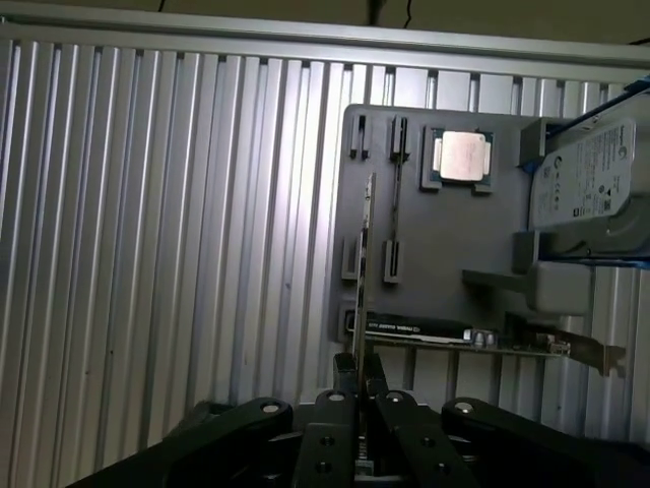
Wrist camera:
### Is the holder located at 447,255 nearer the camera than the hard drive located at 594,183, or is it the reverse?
the hard drive

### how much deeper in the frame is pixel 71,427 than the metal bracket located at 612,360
13.0 cm

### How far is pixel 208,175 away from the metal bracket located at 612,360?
34.5 cm

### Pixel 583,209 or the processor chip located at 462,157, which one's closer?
pixel 583,209

